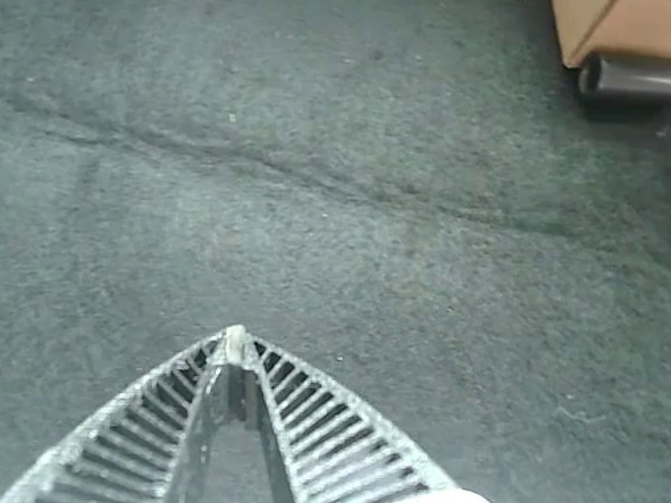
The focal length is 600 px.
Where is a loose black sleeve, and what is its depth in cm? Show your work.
Location: (634, 74)
Endpoints: (636, 54), (636, 102)
Span in pixels = 102 - 54 = 48 px
Physical span ≈ 1.7 cm
Distance from the camera = focal length · physical span / span in pixels = 600 · 1.7 / 48 = 21.2 cm
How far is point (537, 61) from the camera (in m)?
0.23
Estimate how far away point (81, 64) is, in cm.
20.7
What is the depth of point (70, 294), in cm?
17.5
